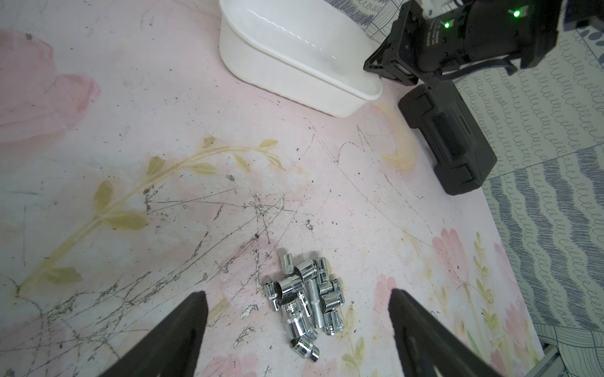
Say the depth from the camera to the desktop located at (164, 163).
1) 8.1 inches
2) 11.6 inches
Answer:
1) 8.1 inches
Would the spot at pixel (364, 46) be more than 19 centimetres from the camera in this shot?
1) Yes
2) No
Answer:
1) Yes
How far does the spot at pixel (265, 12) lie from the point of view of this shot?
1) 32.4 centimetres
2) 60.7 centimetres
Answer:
1) 32.4 centimetres
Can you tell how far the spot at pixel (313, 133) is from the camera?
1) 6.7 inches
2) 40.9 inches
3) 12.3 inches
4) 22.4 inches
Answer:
3) 12.3 inches
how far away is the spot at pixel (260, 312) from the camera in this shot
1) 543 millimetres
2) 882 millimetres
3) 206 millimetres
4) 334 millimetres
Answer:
3) 206 millimetres
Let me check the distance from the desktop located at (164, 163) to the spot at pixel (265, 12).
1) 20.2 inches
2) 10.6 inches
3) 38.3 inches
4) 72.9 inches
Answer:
2) 10.6 inches
